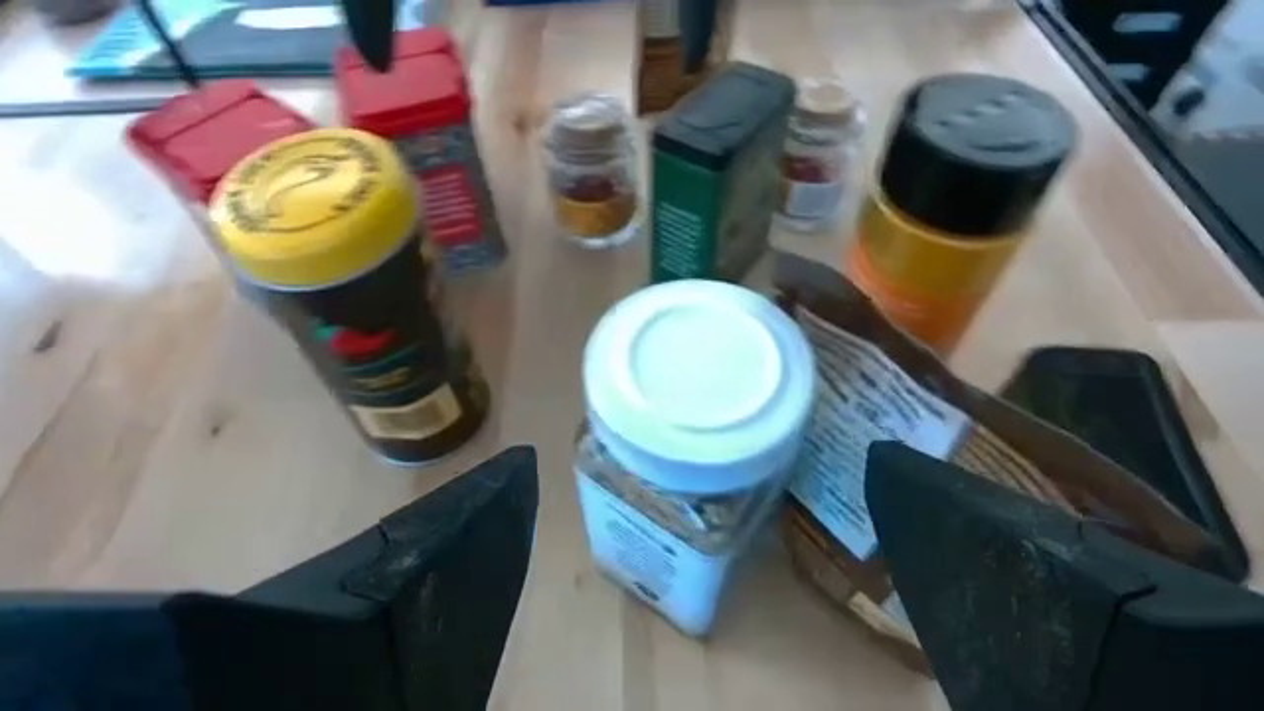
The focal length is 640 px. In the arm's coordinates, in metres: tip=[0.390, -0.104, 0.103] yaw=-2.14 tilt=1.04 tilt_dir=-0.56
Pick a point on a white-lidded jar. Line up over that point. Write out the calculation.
White-lidded jar: at (690, 445)
Going straight down, the gripper lands at: (692, 504)
Gap right in the picture ≈ 0.000 m
Gap up in the picture ≈ 0.006 m
Picture right, in the arm's axes = (cos(yaw), sin(yaw)) = (cos(-2.14), sin(-2.14)) = (-0.539, -0.842)
Picture up, in the arm's axes = (-sin(yaw), cos(yaw)) = (0.842, -0.539)
Move = gap right * picture right + gap up * picture up = 0.000 * (-0.539, -0.842) + 0.006 * (0.842, -0.539) = (0.005, -0.003) m
Target = tip + move = (0.390, -0.104) + (0.005, -0.003) = (0.395, -0.107) m
Distance to move = sqrt(0.005^2 + (-0.003)^2) = 0.006 m
Lined up to begin with (within 0.02 m)? 0.006 < 0.02, so yes
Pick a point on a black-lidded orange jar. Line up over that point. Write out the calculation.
Black-lidded orange jar: at (956, 188)
Going straight down, the gripper lands at: (692, 504)
Gap right in the picture ≈ 0.071 m
Gap up in the picture ≈ 0.081 m
Picture right, in the arm's axes = (cos(yaw), sin(yaw)) = (cos(-2.14), sin(-2.14)) = (-0.539, -0.842)
Picture up, in the arm's axes = (-sin(yaw), cos(yaw)) = (0.842, -0.539)
Move = gap right * picture right + gap up * picture up = 0.071 * (-0.539, -0.842) + 0.081 * (0.842, -0.539) = (0.030, -0.103) m
Target = tip + move = (0.390, -0.104) + (0.030, -0.103) = (0.420, -0.207) m
Distance to move = sqrt(0.030^2 + (-0.103)^2) = 0.107 m
Lined up to begin with (within 0.02 m)? 0.107 >= 0.02, so no
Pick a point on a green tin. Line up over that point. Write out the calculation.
Green tin: at (715, 168)
Going straight down, the gripper lands at: (692, 504)
Gap right in the picture ≈ 0.015 m
Gap up in the picture ≈ 0.127 m
Picture right, in the arm's axes = (cos(yaw), sin(yaw)) = (cos(-2.14), sin(-2.14)) = (-0.539, -0.842)
Picture up, in the arm's axes = (-sin(yaw), cos(yaw)) = (0.842, -0.539)
Move = gap right * picture right + gap up * picture up = 0.015 * (-0.539, -0.842) + 0.127 * (0.842, -0.539) = (0.099, -0.081) m
Target = tip + move = (0.390, -0.104) + (0.099, -0.081) = (0.489, -0.185) m
Distance to move = sqrt(0.099^2 + (-0.081)^2) = 0.128 m
Lined up to begin with (within 0.02 m)? 0.128 >= 0.02, so no
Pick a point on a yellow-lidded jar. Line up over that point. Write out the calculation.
Yellow-lidded jar: at (348, 277)
Going straight down, the gripper lands at: (692, 504)
Gap right in the picture ≈ -0.080 m
Gap up in the picture ≈ 0.059 m
Picture right, in the arm's axes = (cos(yaw), sin(yaw)) = (cos(-2.14), sin(-2.14)) = (-0.539, -0.842)
Picture up, in the arm's axes = (-sin(yaw), cos(yaw)) = (0.842, -0.539)
Move = gap right * picture right + gap up * picture up = -0.080 * (-0.539, -0.842) + 0.059 * (0.842, -0.539) = (0.093, 0.036) m
Target = tip + move = (0.390, -0.104) + (0.093, 0.036) = (0.483, -0.068) m
Distance to move = sqrt(0.093^2 + 0.036^2) = 0.100 m
Lined up to begin with (within 0.02 m)? 0.100 >= 0.02, so no
